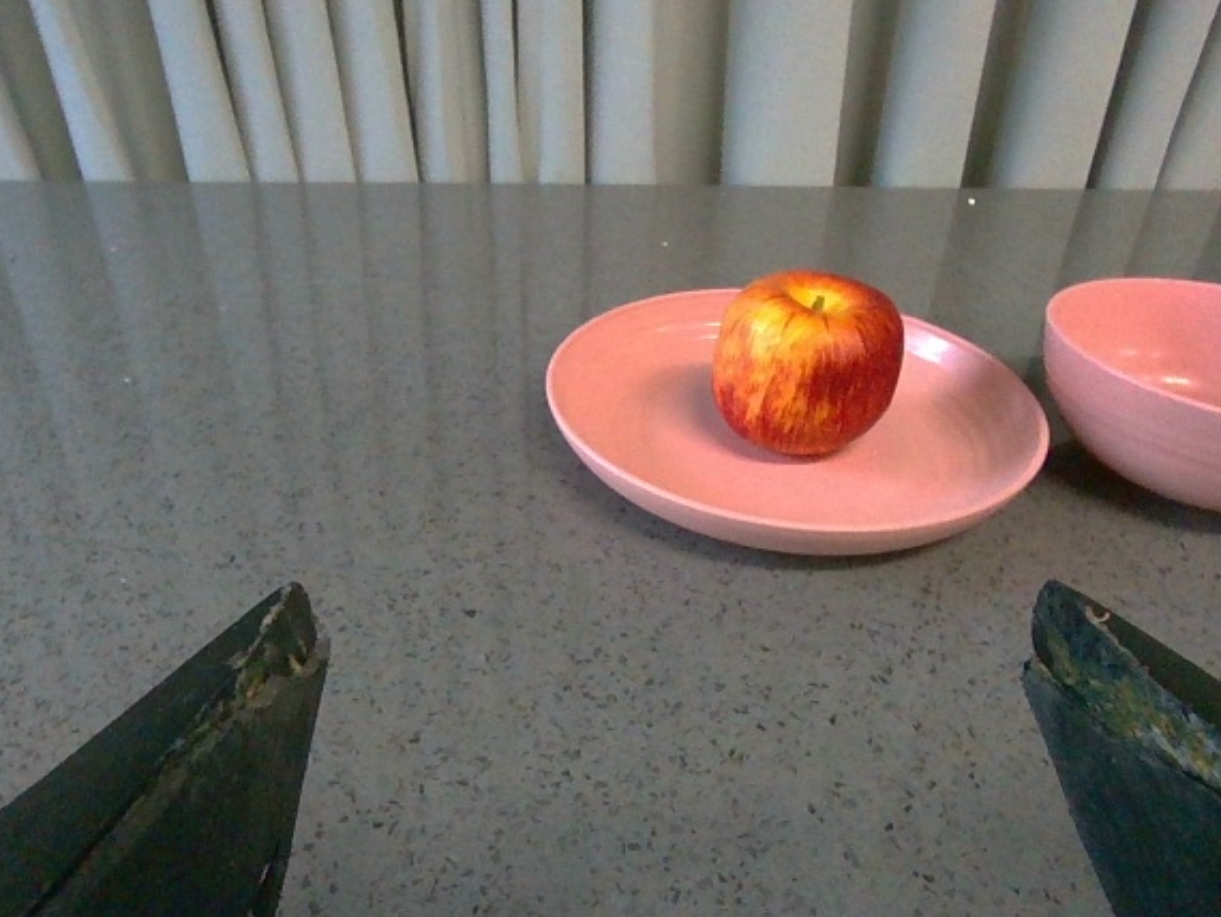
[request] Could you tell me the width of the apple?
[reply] 6.7 centimeters
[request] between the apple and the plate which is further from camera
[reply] the plate
